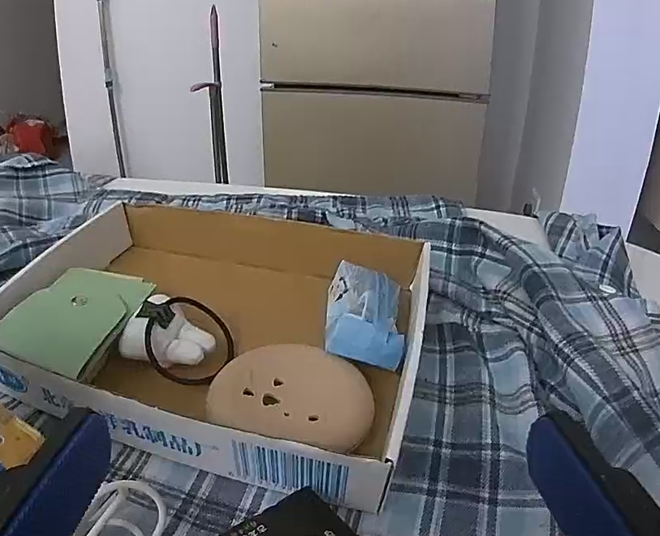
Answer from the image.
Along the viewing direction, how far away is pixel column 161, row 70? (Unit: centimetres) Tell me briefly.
Close to 159.9 centimeters.

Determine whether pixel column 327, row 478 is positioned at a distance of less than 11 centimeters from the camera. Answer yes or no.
no

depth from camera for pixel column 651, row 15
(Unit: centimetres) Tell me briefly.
93.2 centimeters from the camera.

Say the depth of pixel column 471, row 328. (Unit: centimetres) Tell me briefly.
Somewhere near 32.1 centimeters.

